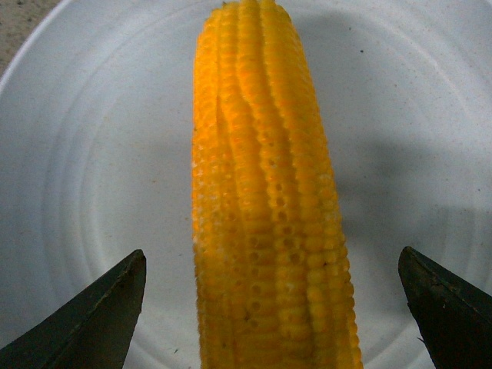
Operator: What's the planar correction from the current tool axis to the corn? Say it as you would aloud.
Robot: left by zero centimetres and up by three centimetres
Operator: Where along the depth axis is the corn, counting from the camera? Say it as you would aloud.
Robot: eight centimetres
